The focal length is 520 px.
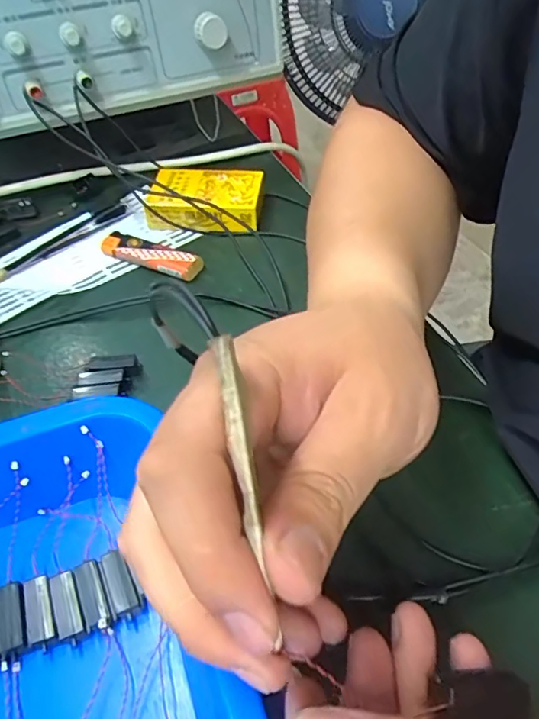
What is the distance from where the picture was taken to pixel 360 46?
70.6 cm

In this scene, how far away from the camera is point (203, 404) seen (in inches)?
5.45

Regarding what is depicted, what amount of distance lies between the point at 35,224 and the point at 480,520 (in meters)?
0.39

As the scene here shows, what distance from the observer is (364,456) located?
0.15m

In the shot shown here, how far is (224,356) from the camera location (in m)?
0.12

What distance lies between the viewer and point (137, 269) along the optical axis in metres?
0.39

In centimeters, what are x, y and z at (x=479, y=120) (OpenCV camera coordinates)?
(12.1, -13.8, 30.2)

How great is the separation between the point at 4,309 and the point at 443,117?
1.023ft

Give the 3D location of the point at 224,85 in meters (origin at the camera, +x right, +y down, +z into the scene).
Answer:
(-0.038, -0.230, 0.438)

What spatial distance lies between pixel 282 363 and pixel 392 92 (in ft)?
0.89

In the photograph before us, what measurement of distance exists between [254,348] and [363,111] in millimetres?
277

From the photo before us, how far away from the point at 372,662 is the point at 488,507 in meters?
0.13

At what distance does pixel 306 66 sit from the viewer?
73.6cm

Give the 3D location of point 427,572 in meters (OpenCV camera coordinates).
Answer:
(0.071, 0.095, 0.235)

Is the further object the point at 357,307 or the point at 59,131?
the point at 59,131

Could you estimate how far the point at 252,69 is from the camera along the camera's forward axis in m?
0.44

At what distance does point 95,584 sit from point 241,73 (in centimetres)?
40.5

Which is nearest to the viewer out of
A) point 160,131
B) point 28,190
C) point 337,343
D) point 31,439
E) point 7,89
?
point 337,343

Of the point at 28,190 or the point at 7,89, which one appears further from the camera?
the point at 28,190

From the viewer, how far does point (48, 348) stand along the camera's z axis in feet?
1.08

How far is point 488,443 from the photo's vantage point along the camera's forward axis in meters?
0.28

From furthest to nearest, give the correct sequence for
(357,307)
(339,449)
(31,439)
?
(31,439) → (357,307) → (339,449)

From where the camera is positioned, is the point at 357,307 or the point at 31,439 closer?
the point at 357,307
